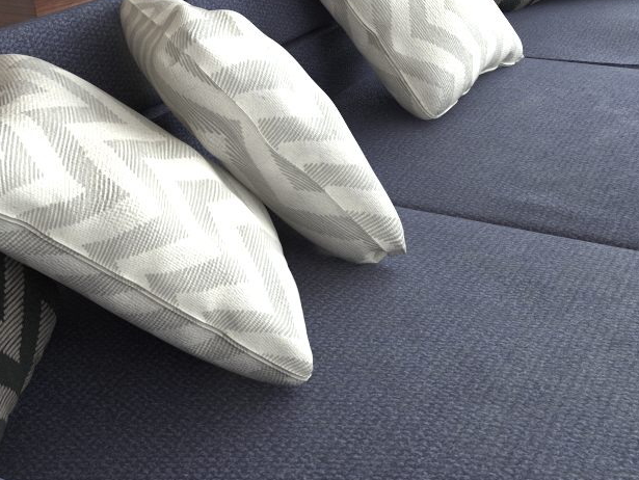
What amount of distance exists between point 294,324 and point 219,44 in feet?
1.03

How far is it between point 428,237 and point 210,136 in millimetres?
360

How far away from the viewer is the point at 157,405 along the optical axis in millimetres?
908

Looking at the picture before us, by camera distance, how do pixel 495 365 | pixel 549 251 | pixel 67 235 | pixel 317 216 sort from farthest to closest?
pixel 549 251 → pixel 317 216 → pixel 495 365 → pixel 67 235

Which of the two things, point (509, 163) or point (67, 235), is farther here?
point (509, 163)

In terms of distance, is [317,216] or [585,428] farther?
[317,216]

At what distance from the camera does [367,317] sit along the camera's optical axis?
1.03m

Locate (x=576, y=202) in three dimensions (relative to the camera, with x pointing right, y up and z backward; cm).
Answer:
(37, 6, -132)

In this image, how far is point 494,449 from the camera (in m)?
0.82

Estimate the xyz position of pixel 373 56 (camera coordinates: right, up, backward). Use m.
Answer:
(0.10, 0.32, -1.60)

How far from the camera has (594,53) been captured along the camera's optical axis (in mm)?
2027

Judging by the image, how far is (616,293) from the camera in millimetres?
1087

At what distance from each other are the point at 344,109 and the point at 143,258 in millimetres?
958

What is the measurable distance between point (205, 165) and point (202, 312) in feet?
0.69

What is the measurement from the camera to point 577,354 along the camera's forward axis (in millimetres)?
965

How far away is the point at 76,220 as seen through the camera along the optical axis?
79cm

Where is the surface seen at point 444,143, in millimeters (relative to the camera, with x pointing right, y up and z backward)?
(208, 161, -1522)

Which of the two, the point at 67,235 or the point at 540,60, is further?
the point at 540,60

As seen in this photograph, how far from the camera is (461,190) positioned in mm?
1373

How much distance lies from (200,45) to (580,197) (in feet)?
2.12

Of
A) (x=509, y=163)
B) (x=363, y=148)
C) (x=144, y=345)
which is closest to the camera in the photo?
(x=144, y=345)

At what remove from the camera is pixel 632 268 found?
1.15 meters

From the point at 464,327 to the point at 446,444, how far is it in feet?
0.67
